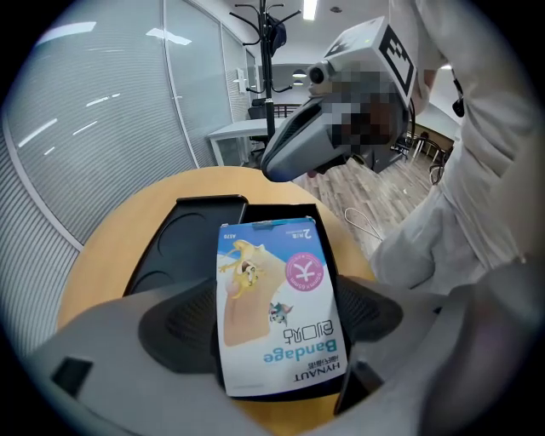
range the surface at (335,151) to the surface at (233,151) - 83 inches
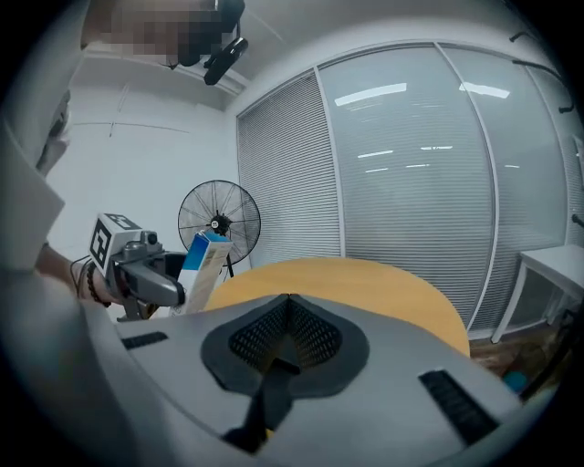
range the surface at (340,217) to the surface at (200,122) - 76 inches
